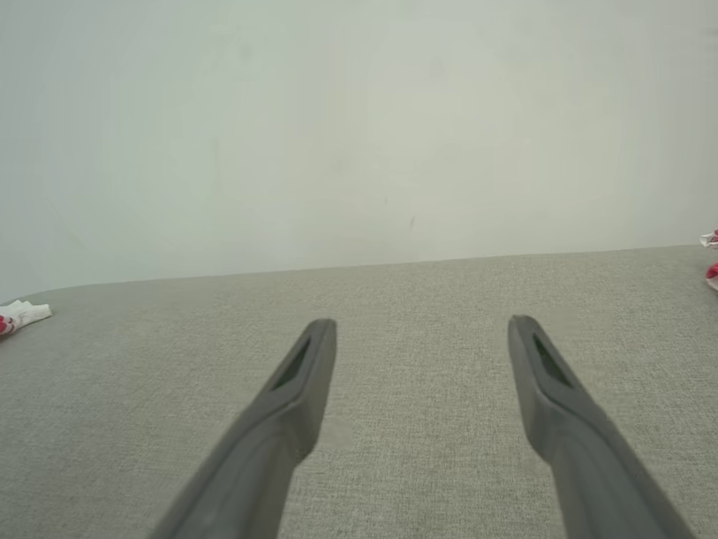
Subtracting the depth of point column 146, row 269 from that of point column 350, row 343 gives -455 millimeters.
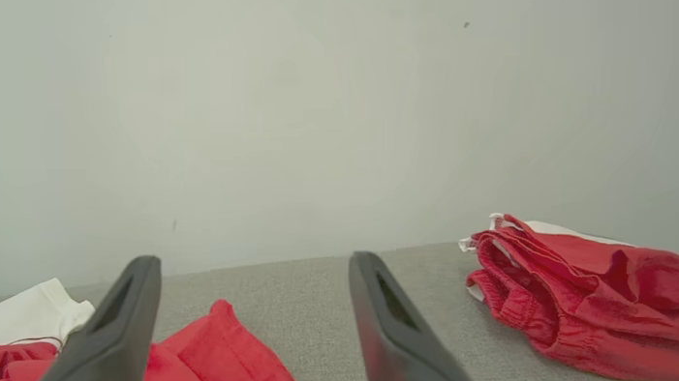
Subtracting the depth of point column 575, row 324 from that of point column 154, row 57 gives 240 millimeters.
